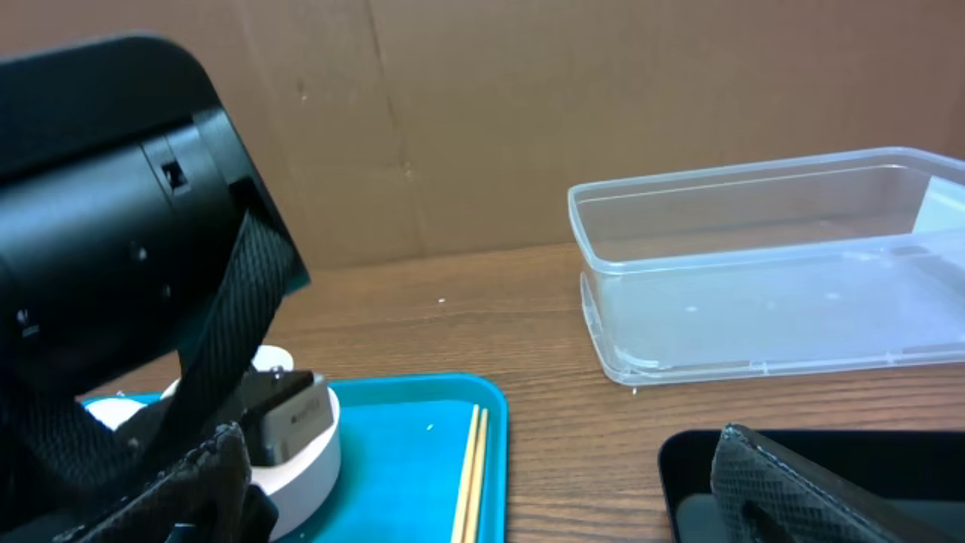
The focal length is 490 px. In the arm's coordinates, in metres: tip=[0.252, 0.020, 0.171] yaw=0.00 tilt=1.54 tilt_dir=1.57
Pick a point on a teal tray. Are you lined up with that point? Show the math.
Teal tray: pixel (389, 504)
Where the gripper would land, going straight down: below the image
Error right in the image: about -0.083 m
Error up in the image: about 0.137 m
Image right, in the arm's axes = (cos(yaw), sin(yaw)) = (cos(0.00), sin(0.00)) = (1.000, 0.000)
Image up, in the arm's axes = (-sin(yaw), cos(yaw)) = (0.000, 1.000)
Move = error right * image right + error up * image up = -0.083 * (1.000, 0.000) + 0.137 * (0.000, 1.000) = (-0.083, 0.137) m
Target = tip + move = (0.252, 0.020) + (-0.083, 0.137) = (0.169, 0.157) m
Distance to move = sqrt((-0.083)^2 + 0.137^2) = 0.160 m
Lined up (within 0.02 m)? 0.160 >= 0.02, so no
